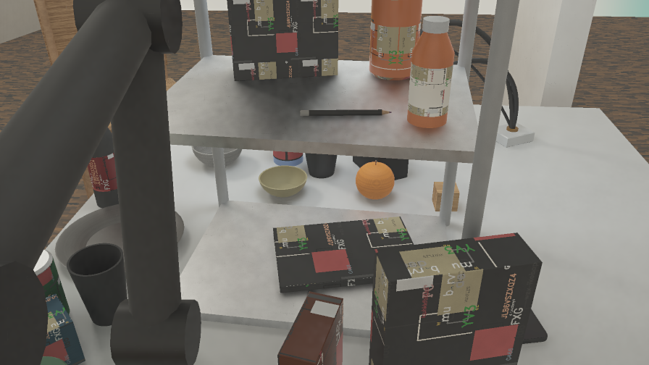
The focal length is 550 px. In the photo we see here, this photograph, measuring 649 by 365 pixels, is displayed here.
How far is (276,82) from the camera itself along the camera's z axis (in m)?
0.819

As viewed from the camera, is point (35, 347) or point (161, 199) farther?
point (161, 199)

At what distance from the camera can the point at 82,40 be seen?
1.387ft

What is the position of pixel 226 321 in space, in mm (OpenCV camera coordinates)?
(-146, 207, 815)

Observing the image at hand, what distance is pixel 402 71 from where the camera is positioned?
2.660ft

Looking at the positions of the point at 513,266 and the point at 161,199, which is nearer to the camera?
the point at 161,199

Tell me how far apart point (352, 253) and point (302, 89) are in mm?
293

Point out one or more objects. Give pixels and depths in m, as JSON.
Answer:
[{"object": "cup", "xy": [101, 285], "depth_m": 0.766}, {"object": "book", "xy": [334, 252], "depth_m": 0.920}, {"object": "bowl", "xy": [282, 180], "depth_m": 1.166}, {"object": "bottle", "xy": [431, 74], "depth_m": 0.641}]

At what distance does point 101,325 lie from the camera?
2.665 feet

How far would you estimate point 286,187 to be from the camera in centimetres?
115.0

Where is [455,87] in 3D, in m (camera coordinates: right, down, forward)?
(0.191, -0.137, 0.794)

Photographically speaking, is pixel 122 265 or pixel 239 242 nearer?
pixel 122 265

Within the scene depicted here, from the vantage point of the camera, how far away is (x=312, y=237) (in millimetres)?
956

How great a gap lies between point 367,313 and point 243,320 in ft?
0.602

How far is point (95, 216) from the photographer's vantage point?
104.0 cm

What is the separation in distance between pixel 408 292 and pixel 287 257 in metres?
0.367

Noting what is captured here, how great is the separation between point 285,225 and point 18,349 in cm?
74.9

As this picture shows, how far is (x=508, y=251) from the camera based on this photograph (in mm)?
603
